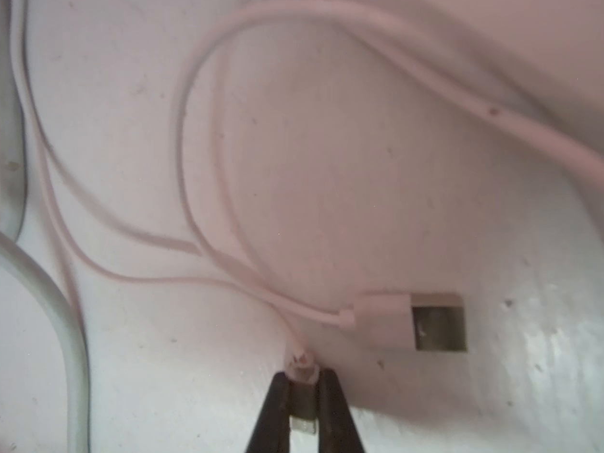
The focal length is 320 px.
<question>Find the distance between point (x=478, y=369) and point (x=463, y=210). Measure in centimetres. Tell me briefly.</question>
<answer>Best guess: 3.9 cm.</answer>
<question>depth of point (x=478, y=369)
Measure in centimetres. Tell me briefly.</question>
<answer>Close to 8.3 cm.</answer>
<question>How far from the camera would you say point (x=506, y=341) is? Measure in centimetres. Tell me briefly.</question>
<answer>About 7.9 cm.</answer>
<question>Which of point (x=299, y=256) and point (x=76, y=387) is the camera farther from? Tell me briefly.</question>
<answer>The farther one is point (x=76, y=387).</answer>
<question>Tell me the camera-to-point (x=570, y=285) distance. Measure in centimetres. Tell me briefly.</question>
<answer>About 7.1 cm.</answer>
